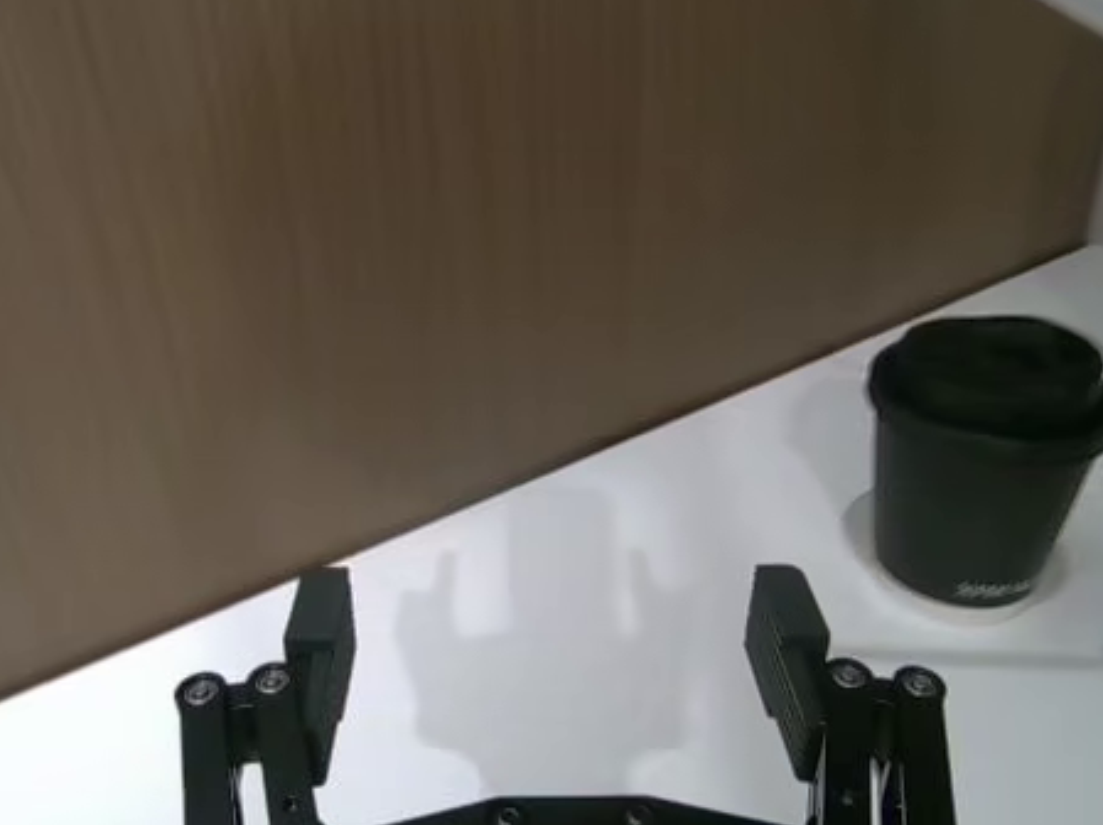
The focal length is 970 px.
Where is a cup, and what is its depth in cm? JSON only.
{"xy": [986, 457], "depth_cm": 33.4}
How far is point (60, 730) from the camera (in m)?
0.345
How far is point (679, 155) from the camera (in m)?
0.464
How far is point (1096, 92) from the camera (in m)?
0.669
